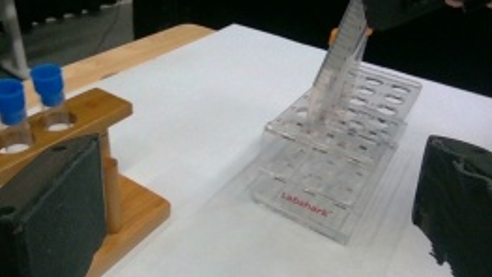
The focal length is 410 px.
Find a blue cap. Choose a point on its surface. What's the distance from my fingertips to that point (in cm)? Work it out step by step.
Where the fingertips would meet: pixel (257, 171), depth ≈ 11.4 cm
Blue cap: pixel (47, 73), depth ≈ 21.8 cm
Ahead = object depth − fingertip depth = 21.8 − 11.4 = 10.4 cm
Right of the fingertips ≈ -10.4 cm
Down from the fingertips ≈ -4.6 cm
Distance = √(ahead² + right² + down²) = √(10.4² + (-10.4)² + (-4.6)²) = 15.4 cm
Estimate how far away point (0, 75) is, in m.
1.777
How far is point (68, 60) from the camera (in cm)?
198.4
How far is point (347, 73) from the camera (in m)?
0.243
